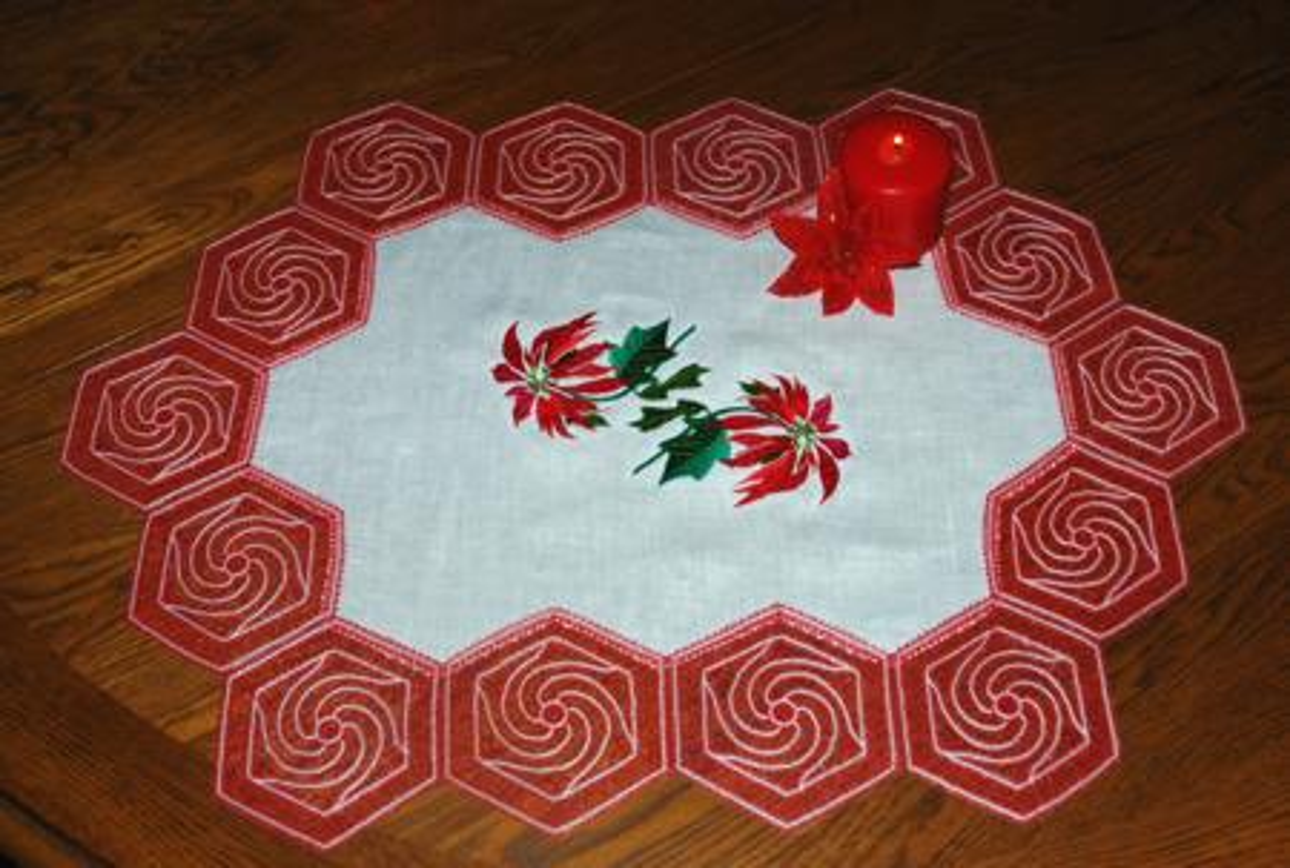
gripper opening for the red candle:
0.06 m
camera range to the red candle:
1.49 m
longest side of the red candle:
0.09 m
